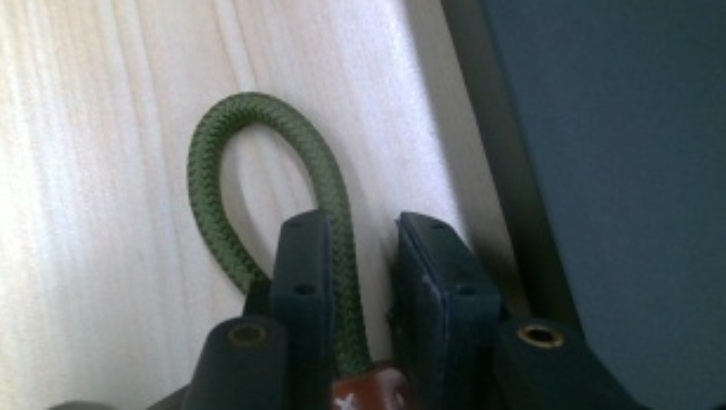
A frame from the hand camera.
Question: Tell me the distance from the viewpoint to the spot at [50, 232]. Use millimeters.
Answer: 115 mm

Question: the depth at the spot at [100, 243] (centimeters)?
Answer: 11.5 cm

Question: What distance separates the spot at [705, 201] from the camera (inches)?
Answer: 4.4 in

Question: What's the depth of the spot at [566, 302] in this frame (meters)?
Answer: 0.106 m

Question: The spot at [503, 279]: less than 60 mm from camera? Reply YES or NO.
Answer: NO

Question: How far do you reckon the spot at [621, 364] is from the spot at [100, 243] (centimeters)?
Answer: 11.7 cm

